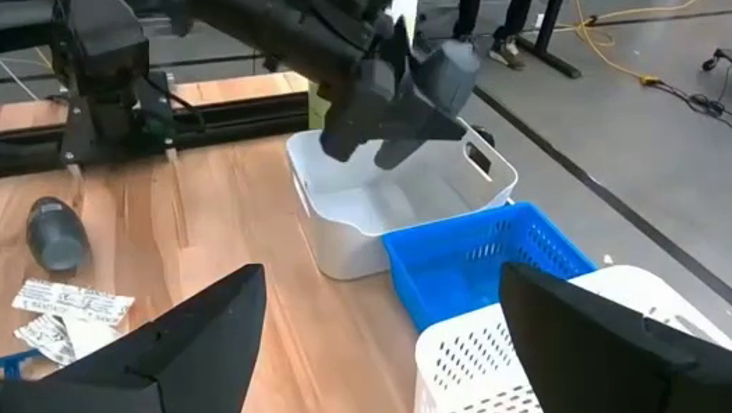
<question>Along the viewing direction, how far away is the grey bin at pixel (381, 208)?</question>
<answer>About 49.5 cm from the camera.</answer>
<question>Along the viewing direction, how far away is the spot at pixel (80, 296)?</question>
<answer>About 36.7 cm from the camera.</answer>
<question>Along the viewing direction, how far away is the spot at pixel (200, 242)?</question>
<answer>About 44.0 cm from the camera.</answer>
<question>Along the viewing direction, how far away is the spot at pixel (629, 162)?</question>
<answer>About 219.7 cm from the camera.</answer>
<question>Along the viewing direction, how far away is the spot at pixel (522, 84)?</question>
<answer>About 278.8 cm from the camera.</answer>
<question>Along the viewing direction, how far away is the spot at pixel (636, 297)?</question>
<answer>About 33.5 cm from the camera.</answer>
